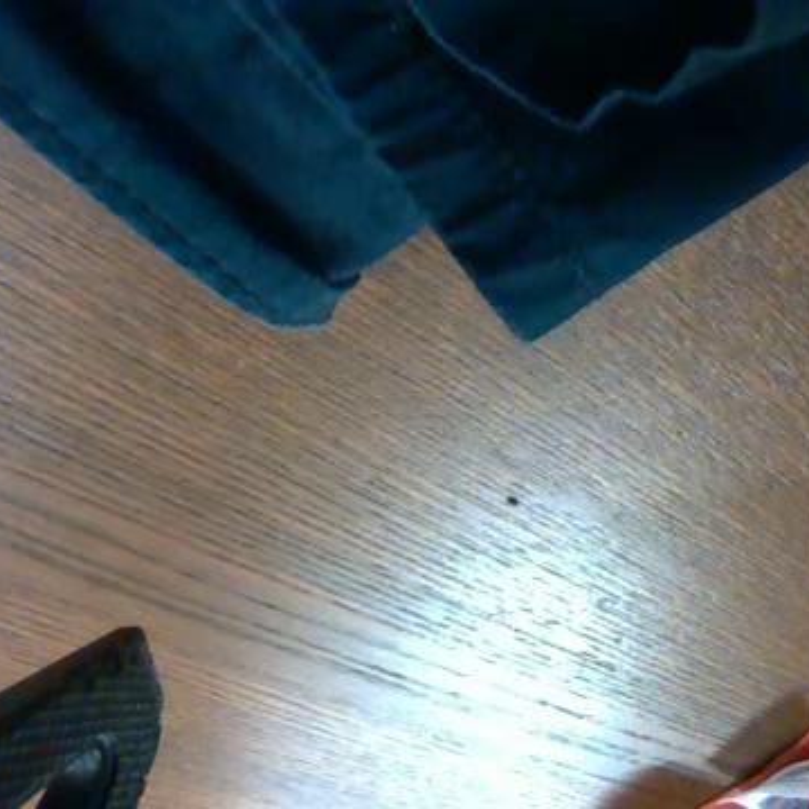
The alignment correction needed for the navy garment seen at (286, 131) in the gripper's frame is 2.8 centimeters left and 6.3 centimeters up.
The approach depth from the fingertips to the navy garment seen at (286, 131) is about 2.5 centimeters.
